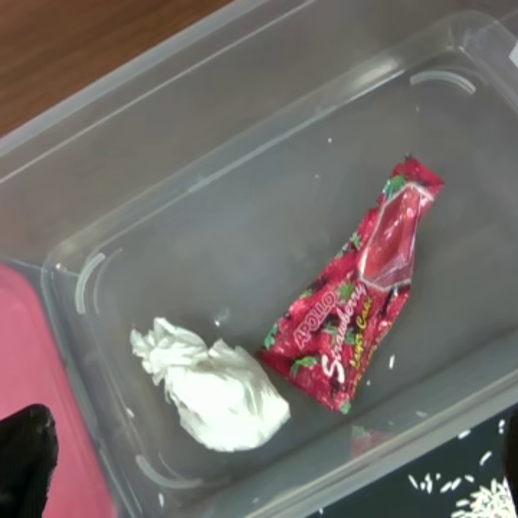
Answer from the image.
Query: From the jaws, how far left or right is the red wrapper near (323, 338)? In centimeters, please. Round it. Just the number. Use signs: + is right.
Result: +2
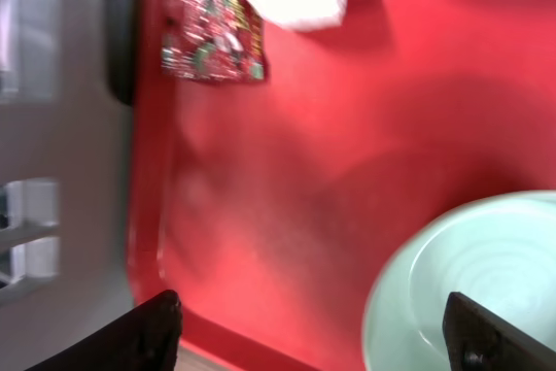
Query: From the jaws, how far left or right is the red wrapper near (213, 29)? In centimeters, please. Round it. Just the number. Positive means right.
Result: -5
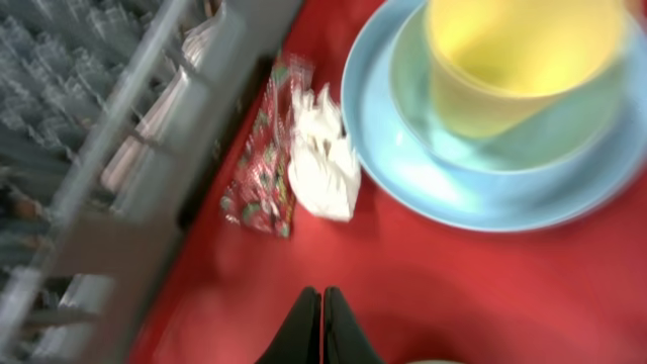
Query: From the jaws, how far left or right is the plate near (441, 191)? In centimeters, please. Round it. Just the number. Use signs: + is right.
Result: +8
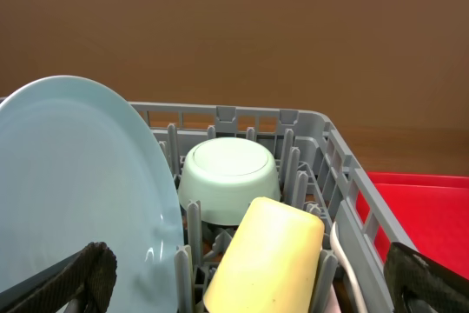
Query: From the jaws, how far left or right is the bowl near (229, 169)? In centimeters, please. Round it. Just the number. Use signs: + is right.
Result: -2
